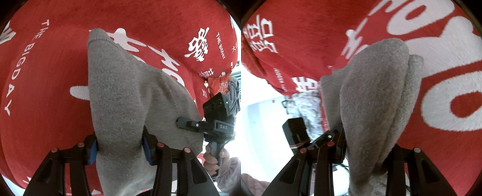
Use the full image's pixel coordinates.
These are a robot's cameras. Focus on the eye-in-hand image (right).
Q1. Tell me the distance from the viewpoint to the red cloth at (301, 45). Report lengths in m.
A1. about 0.229 meters

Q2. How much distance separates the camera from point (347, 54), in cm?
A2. about 27.0 centimeters

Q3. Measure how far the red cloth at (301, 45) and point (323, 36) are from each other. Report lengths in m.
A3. about 0.094 meters

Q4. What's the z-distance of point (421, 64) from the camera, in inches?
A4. about 2.5 inches

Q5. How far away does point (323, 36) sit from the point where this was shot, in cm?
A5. about 21.4 centimeters

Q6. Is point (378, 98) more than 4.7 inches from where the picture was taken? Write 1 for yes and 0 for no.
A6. 0

